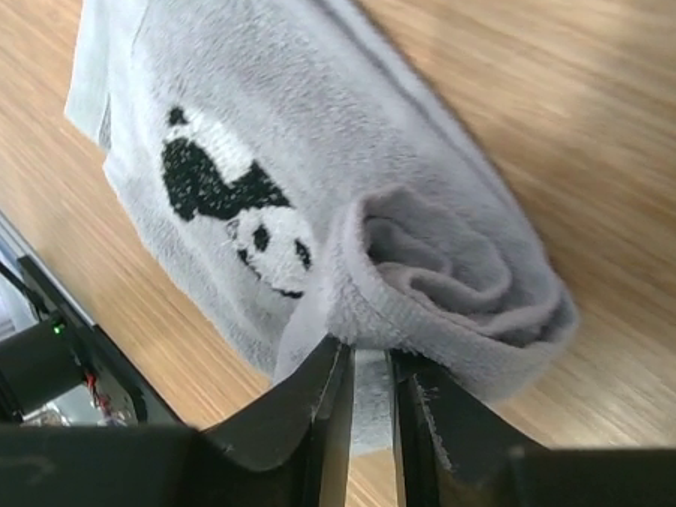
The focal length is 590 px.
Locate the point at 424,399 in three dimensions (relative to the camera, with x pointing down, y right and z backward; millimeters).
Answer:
(23, 14, -93)

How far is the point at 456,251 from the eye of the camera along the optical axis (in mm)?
123

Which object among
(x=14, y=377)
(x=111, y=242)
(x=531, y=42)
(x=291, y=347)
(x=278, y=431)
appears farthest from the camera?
(x=14, y=377)

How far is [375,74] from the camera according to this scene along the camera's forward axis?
129 mm

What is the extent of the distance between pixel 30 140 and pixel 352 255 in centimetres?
33.5

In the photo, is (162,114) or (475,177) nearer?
(475,177)

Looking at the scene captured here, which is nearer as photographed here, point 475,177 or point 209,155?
point 475,177

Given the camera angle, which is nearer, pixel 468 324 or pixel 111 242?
pixel 468 324

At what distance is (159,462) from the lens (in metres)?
0.034

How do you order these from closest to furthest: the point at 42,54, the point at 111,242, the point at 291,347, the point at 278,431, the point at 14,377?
the point at 278,431
the point at 291,347
the point at 42,54
the point at 111,242
the point at 14,377

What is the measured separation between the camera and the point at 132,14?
18.8 centimetres

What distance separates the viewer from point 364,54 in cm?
13.1

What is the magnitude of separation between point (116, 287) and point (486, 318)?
32.0cm

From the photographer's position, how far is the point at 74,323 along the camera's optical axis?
491 millimetres

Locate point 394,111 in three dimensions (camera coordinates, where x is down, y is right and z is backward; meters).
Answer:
(-0.031, 0.013, -0.129)

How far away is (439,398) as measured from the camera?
94mm

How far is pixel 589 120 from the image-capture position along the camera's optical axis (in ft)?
0.338

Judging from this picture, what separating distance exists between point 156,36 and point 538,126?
4.82 inches

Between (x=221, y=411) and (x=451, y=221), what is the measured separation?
9.97 inches

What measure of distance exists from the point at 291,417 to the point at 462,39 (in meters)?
0.080

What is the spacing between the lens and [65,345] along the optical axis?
0.488 meters

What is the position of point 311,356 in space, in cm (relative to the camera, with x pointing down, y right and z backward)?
(2.1, -0.5, -11.9)

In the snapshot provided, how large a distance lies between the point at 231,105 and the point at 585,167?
9.8 centimetres
